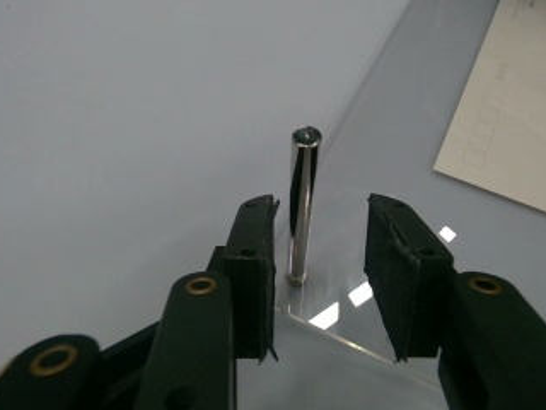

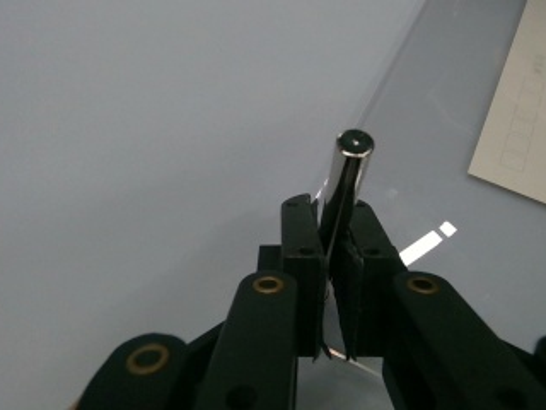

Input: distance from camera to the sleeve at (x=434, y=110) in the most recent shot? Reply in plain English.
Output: The depth of the sleeve at (x=434, y=110) in the most recent shot is 0.162 m.
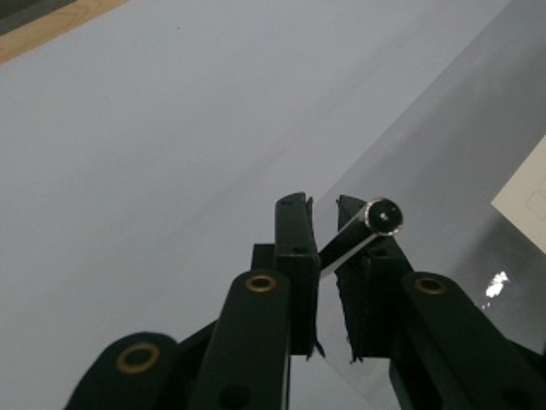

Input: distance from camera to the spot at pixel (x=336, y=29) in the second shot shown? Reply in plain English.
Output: The distance from the camera to the spot at pixel (x=336, y=29) in the second shot shown comes out to 0.197 m.
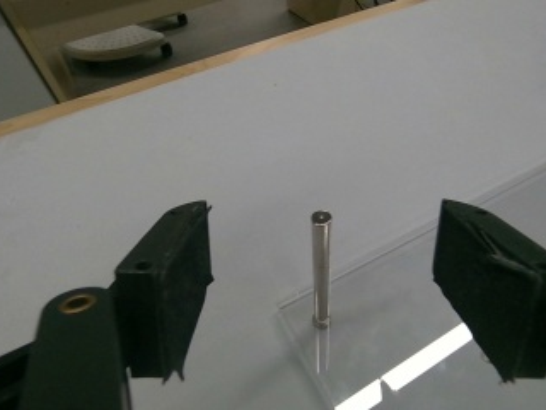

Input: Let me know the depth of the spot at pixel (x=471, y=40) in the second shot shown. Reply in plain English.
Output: The spot at pixel (x=471, y=40) in the second shot shown is at a depth of 0.190 m.
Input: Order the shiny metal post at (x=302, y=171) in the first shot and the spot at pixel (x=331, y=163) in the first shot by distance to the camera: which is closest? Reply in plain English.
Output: Depth-wise, of the shiny metal post at (x=302, y=171) in the first shot and the spot at pixel (x=331, y=163) in the first shot, the nearer is the shiny metal post at (x=302, y=171) in the first shot.
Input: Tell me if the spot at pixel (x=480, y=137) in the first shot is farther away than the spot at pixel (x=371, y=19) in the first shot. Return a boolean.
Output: False
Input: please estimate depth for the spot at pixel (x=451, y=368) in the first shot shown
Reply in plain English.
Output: The distance from the camera to the spot at pixel (x=451, y=368) in the first shot shown comes out to 0.069 m.
